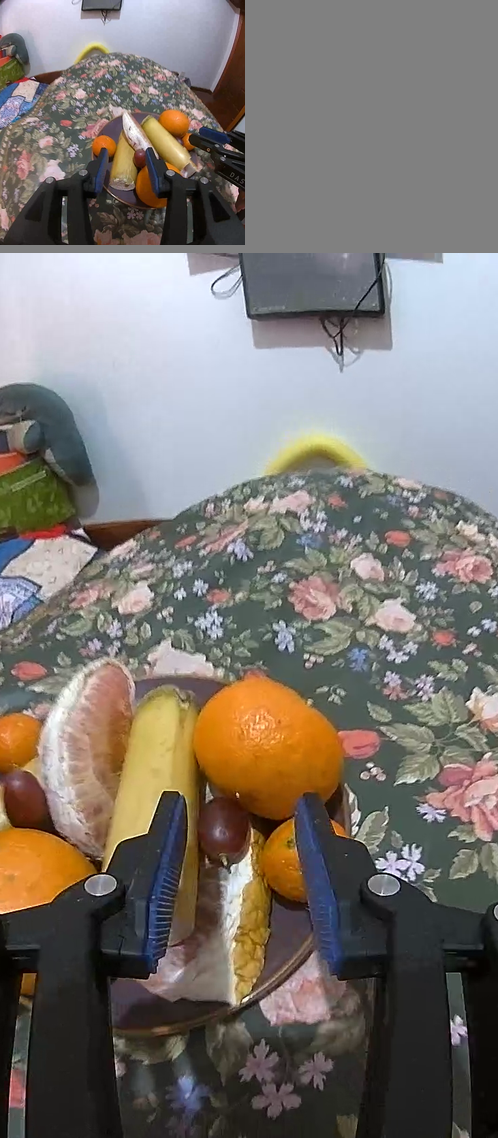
[request] How distant is the dark round plate located at (x=125, y=201) from the spot at pixel (x=191, y=38)? Roughly is fine.
[reply] Around 178 centimeters, point to point.
[request] Work out how far the green floral cloth located at (x=55, y=135) is from the large orange located at (x=174, y=123). Roughly is fine.
[reply] About 22 centimeters apart.
[request] what is distance of the dark red grape located at (x=140, y=155) to the camera
Roughly is fine.
[reply] Roughly 15 centimeters from the viewpoint.
[request] How far does the peeled pomelo segment located at (x=137, y=131) lie from the point of view of this shot? Roughly is fine.
[reply] Somewhere near 17 centimeters.
